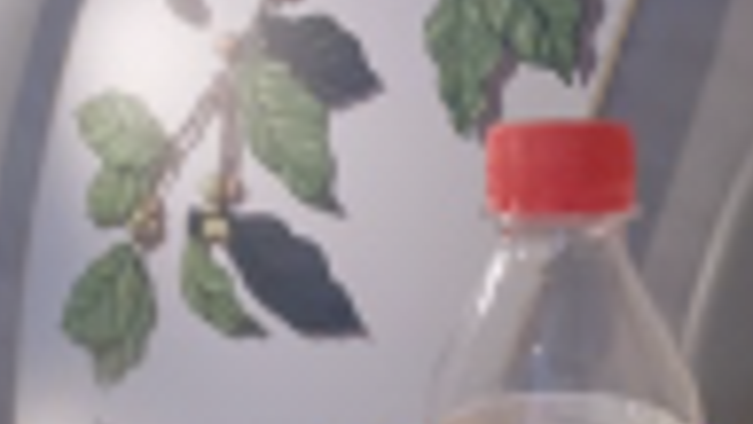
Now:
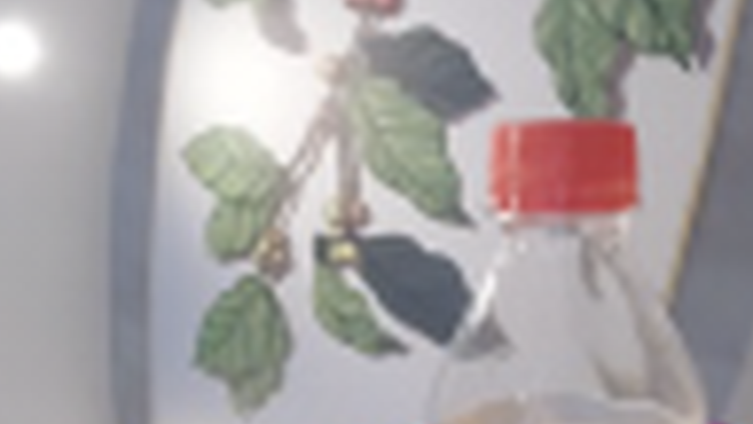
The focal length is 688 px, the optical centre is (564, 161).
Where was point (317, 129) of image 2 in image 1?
[206, 104]
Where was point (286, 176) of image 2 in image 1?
[170, 147]
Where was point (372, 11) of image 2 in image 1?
out of view
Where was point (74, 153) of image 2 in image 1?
out of view
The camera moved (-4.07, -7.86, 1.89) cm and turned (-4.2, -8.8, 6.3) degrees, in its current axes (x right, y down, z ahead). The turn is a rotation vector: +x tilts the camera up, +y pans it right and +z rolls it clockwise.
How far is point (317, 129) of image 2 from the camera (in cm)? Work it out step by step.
In image 1: (206, 104)
Lens distortion: too large to triangulate
Depth ≈ 130.7 cm
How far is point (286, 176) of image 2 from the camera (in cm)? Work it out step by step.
In image 1: (170, 147)
Lens distortion: too large to triangulate
Depth ≈ 133.1 cm
